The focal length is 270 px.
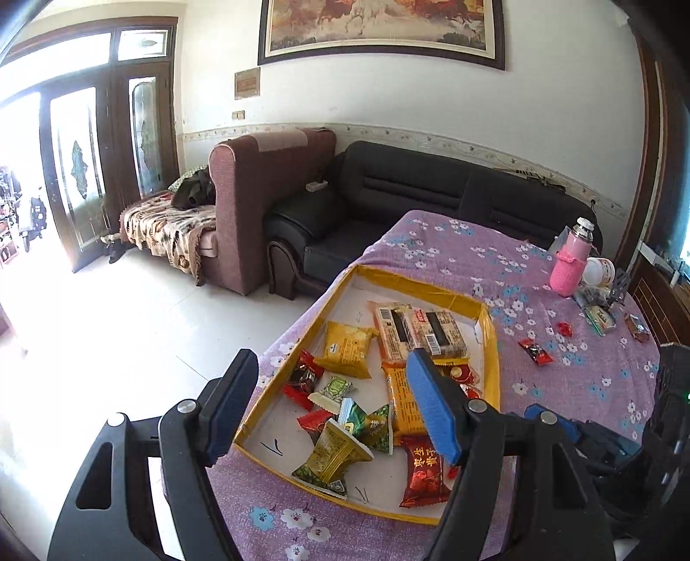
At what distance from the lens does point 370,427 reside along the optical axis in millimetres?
213

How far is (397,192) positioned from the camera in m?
1.546

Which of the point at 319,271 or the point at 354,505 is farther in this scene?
the point at 319,271

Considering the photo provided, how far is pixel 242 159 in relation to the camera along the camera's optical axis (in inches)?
43.99

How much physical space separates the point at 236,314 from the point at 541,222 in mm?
1936

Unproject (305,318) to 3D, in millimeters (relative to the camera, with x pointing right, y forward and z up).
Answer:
(-37, 380, -51)

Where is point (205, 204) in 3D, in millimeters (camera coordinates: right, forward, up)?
(-999, 1882, 624)

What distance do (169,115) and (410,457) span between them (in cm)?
354.8

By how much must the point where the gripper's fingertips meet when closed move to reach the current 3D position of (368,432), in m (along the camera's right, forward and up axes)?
(0.033, 0.083, -0.101)

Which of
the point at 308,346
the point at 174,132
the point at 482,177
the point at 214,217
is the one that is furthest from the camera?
the point at 174,132

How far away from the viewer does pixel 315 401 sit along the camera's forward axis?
245 mm

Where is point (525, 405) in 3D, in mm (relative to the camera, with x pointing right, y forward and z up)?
(259, 257, -163)

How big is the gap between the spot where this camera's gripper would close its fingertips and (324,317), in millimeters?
208

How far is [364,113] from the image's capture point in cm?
163.5

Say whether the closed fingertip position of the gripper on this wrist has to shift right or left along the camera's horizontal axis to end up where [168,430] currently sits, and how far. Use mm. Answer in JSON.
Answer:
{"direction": "left", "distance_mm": 49}

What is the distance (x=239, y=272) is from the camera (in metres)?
1.470

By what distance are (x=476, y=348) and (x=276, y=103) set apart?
2.323m

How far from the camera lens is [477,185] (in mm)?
1347

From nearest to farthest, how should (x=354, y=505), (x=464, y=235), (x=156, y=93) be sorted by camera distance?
(x=354, y=505) < (x=464, y=235) < (x=156, y=93)

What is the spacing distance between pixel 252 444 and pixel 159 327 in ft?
4.838

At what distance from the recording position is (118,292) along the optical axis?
1558 mm

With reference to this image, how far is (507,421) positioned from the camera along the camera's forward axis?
6.6cm

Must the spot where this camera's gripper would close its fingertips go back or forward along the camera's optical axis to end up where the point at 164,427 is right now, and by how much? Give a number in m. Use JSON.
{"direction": "back", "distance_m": 0.070}

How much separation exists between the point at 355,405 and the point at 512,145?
1863 millimetres

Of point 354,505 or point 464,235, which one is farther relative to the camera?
point 464,235

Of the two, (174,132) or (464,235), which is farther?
(174,132)

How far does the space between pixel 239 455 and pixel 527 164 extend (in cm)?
199.4
